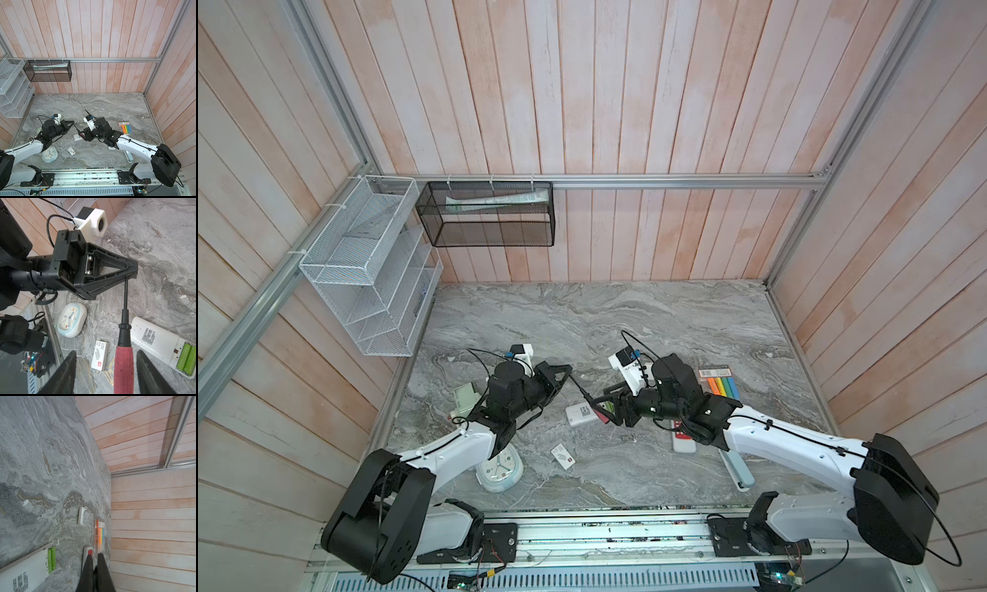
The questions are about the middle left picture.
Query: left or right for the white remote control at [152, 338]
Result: right
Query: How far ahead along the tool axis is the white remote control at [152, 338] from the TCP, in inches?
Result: about 3.8 in
